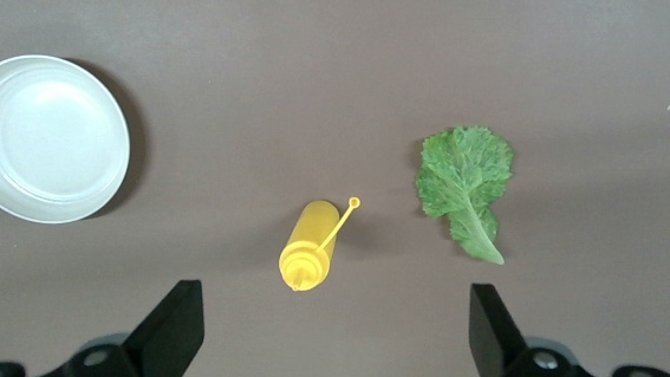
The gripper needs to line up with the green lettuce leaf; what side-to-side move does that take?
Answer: 0.127 meters right
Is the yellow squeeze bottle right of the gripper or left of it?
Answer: left
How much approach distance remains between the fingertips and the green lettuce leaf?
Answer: ~0.375 meters
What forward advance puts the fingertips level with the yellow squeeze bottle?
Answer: ~0.251 meters
